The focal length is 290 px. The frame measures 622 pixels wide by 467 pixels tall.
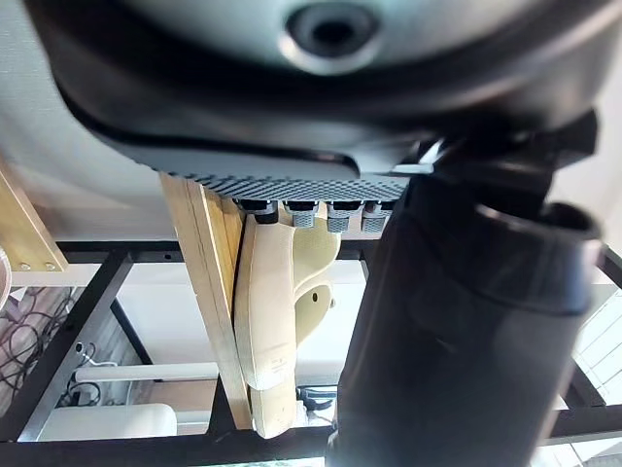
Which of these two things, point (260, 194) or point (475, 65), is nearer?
point (475, 65)

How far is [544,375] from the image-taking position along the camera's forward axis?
4.9cm

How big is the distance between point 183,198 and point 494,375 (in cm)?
9.2

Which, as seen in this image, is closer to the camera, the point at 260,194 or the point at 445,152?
the point at 445,152

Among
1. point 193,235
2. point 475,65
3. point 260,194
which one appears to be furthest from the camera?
point 193,235

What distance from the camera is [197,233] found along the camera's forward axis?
0.330ft

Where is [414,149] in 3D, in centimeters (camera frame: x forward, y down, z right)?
(5.1, -1.7, 1.6)

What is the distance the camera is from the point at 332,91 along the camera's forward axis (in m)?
0.043

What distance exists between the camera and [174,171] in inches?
2.47

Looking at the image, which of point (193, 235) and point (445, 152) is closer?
point (445, 152)

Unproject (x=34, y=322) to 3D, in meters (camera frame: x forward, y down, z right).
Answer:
(0.899, 0.232, -0.912)

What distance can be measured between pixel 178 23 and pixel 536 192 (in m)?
0.058

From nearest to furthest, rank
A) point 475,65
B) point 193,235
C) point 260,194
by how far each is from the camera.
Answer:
point 475,65, point 260,194, point 193,235

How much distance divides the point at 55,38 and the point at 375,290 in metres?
0.068

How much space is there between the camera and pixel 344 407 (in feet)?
0.200

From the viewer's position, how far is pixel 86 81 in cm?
4.5

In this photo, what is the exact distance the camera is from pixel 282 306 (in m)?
0.148

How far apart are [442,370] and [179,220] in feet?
0.289

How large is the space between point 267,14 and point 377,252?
4.6 cm

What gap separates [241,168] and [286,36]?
0.090 feet

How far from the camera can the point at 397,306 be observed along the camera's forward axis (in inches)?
2.25

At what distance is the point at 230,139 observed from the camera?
0.166ft

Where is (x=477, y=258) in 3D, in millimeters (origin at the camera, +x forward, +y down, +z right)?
(48, 2, 25)
